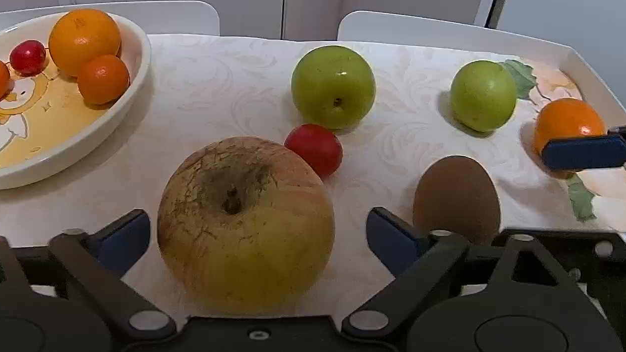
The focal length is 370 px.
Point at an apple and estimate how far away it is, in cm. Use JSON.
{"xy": [246, 222], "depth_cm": 11.9}
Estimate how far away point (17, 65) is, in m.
0.26
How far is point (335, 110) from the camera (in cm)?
22.3
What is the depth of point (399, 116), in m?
0.26
